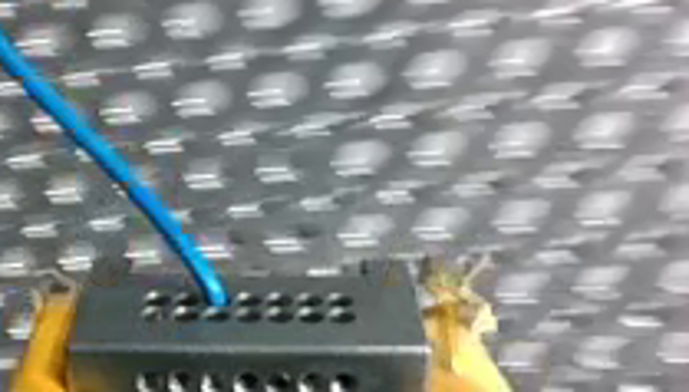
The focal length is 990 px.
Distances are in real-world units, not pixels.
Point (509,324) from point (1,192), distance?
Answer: 15.5 cm
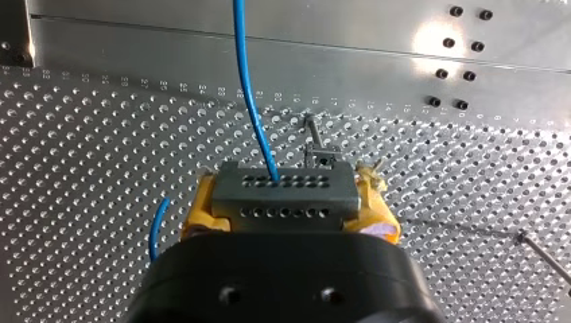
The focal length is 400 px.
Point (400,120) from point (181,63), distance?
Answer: 24.2 cm
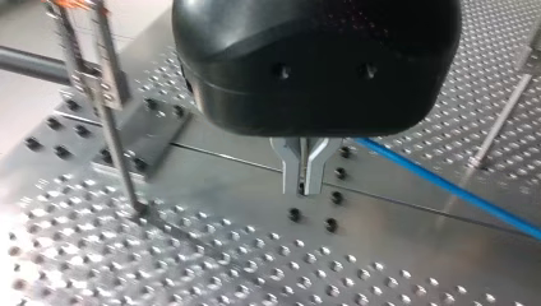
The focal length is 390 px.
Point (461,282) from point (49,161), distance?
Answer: 35.0 cm
